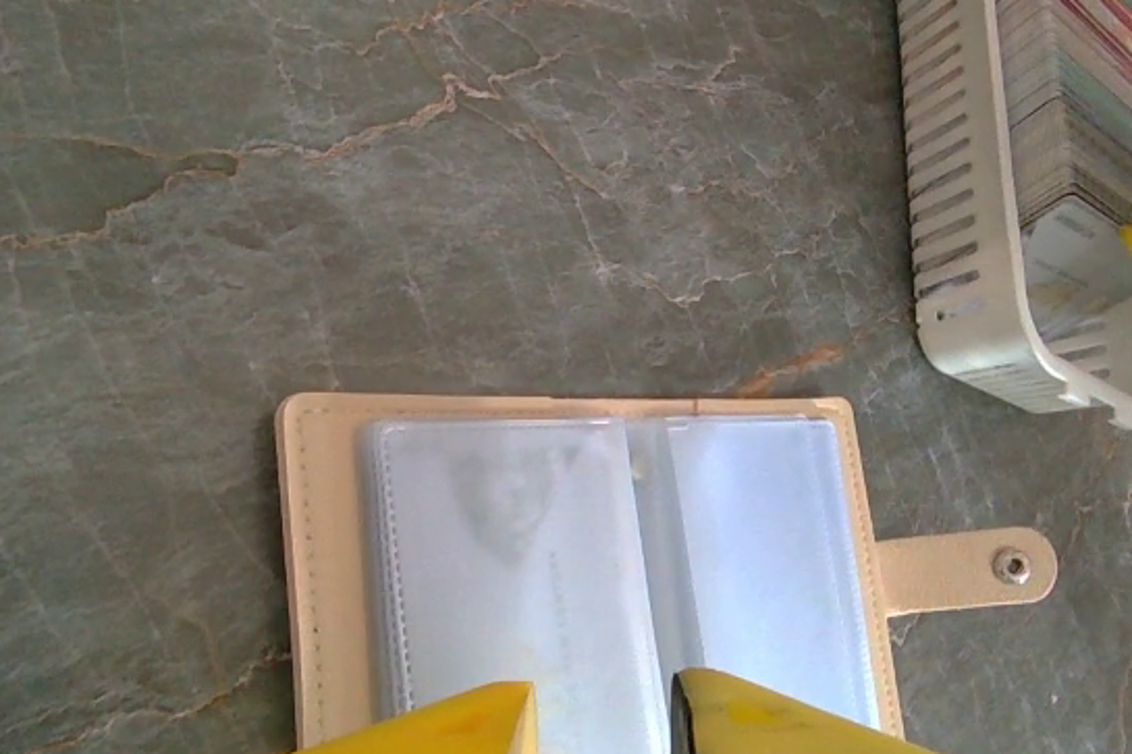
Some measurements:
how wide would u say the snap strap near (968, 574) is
0.8 inches

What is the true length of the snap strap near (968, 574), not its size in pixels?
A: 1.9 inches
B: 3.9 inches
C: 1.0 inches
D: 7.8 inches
A

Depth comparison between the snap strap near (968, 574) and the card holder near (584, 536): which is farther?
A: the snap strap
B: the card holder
A

